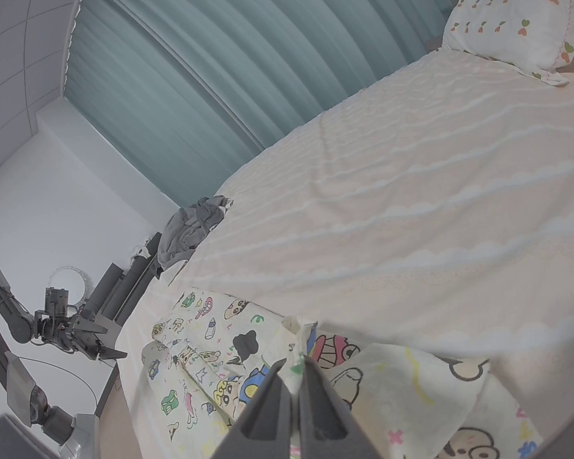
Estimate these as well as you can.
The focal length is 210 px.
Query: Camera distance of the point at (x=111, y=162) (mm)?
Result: Approximately 2071 mm.
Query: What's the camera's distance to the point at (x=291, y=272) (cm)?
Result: It's roughly 27.5 cm from the lens.
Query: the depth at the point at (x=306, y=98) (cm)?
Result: Looks like 127.2 cm.
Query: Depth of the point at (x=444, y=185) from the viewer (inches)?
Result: I'd estimate 8.0 in.
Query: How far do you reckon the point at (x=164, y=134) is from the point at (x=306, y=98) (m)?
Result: I get 1.406 m.
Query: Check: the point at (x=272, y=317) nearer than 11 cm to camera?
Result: no
